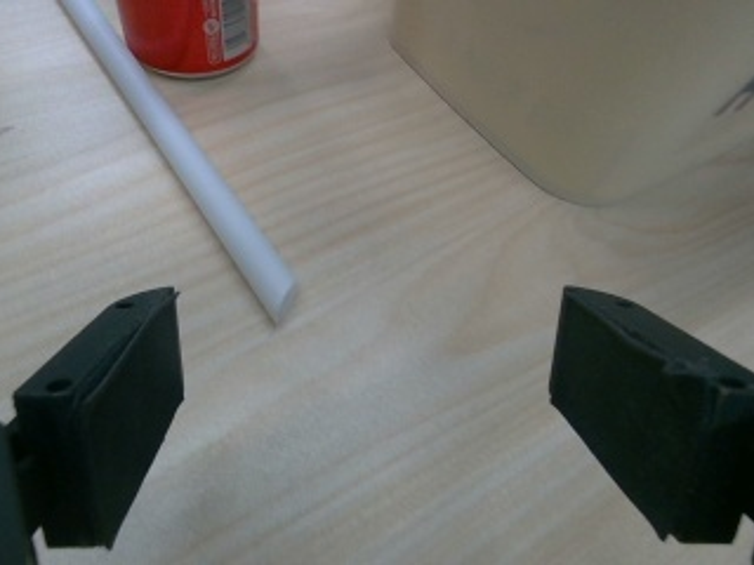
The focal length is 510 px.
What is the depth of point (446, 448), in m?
0.138
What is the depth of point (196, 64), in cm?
20.6
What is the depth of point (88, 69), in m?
0.213
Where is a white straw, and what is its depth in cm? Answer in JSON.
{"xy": [265, 271], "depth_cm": 15.4}
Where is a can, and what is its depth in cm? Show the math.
Pixel: (189, 36)
Endpoints: (126, 38), (258, 38)
Size in the image = 258 - 126 = 132 px
Physical size ~ 5.4 cm
Depth = focal length * physical size / size in the image = 510 * 5.4 / 132 = 20.9 cm
